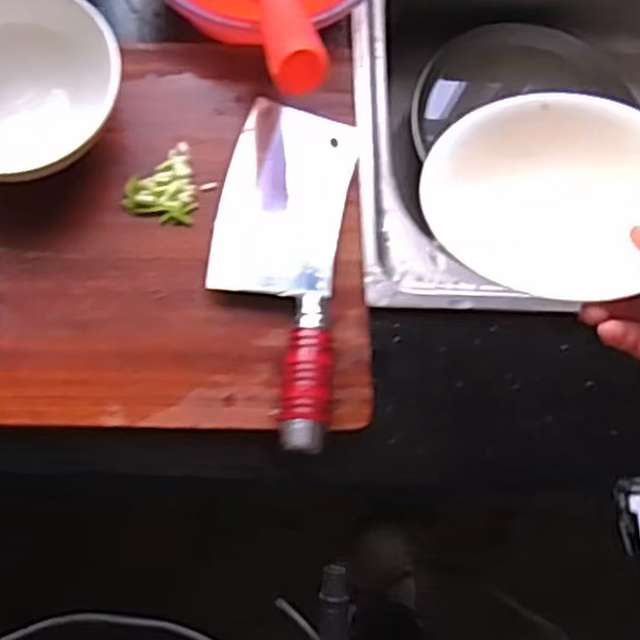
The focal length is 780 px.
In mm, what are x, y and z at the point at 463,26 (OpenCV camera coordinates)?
(146, -308, 826)

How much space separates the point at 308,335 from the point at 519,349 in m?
0.161

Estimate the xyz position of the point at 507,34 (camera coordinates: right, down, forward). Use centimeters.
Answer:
(19.2, -29.9, 83.1)

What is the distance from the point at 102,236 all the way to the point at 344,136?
0.638 feet

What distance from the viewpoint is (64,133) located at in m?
0.510

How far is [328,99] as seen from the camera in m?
0.613

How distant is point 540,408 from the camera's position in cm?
59.0

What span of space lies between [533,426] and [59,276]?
0.352 meters

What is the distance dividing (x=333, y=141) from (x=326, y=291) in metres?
0.119

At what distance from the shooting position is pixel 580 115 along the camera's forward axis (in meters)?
0.488

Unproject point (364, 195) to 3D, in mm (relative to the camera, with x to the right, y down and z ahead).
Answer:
(31, -94, 588)

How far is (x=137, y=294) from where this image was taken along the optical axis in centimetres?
54.1

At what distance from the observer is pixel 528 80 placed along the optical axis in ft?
2.793

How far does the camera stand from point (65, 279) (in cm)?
53.8

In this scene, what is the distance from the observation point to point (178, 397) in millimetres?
531

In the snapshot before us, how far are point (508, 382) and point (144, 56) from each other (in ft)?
1.188

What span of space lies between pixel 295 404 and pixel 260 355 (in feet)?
0.159

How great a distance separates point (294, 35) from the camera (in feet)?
1.595
